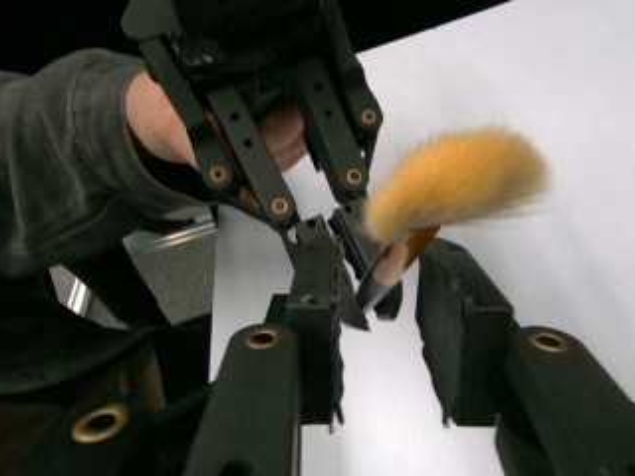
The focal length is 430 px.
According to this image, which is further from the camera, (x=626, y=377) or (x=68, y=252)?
(x=68, y=252)

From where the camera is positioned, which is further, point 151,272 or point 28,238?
point 151,272

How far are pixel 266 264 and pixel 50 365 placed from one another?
7.93 inches

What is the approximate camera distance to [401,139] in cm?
36.3

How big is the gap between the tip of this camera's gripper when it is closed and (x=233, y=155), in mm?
72

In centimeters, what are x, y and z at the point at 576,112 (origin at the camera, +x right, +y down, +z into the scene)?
(19.7, -9.6, 31.7)

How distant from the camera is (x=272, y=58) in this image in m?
0.147

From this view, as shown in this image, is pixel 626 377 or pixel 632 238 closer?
pixel 626 377

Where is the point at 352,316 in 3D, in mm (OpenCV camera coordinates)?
(11, 25, 139)

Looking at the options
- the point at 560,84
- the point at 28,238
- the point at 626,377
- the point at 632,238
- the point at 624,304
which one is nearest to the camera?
the point at 626,377

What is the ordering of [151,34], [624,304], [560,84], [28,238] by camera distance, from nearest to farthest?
[151,34] → [624,304] → [28,238] → [560,84]

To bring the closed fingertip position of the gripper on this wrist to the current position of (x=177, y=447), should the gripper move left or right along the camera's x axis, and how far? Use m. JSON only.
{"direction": "left", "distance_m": 0.034}

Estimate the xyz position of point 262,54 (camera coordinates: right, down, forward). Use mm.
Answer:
(-18, -62, 146)

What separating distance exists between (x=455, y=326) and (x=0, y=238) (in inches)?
14.16

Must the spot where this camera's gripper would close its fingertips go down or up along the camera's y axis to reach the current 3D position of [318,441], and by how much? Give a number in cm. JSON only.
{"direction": "down", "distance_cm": 10.3}

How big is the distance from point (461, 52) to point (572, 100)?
0.417 feet

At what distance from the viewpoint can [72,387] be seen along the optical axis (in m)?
0.367

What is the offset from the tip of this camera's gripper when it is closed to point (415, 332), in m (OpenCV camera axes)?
(0.045, 0.048, 0.143)

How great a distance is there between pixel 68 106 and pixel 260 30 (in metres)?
0.154

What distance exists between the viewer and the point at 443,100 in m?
0.376

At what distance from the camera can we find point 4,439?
30.6 cm

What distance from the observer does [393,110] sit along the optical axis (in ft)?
1.280

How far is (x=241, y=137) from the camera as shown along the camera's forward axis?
0.149 meters

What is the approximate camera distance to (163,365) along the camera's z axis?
0.447 meters

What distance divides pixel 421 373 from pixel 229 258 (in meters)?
0.177

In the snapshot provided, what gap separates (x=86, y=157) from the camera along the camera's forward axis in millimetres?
250

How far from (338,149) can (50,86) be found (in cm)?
19.7
